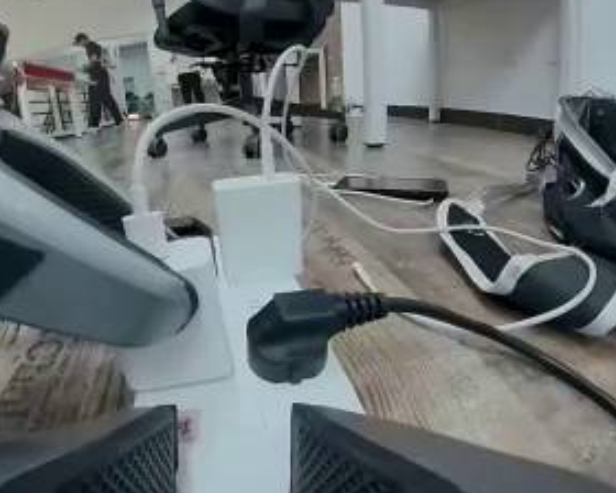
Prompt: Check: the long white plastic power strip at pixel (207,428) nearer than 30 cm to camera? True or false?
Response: true

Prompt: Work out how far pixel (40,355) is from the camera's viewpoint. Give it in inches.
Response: 6.5 in

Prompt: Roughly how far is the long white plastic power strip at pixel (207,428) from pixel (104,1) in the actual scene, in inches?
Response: 266.7 in

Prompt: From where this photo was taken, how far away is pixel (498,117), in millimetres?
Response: 1625 mm

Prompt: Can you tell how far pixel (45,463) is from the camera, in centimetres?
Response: 5.3 cm

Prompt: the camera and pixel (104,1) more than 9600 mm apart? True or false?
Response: false

